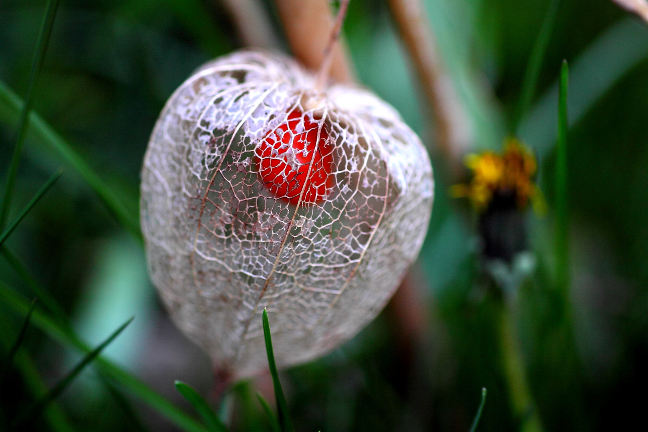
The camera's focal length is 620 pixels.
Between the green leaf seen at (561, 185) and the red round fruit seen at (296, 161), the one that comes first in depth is the red round fruit.
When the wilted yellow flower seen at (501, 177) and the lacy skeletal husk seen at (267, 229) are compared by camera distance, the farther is the wilted yellow flower.
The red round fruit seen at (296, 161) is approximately 0.013 m in width.
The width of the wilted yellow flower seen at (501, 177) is 0.014 m.
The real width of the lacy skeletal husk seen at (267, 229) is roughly 0.044 m.
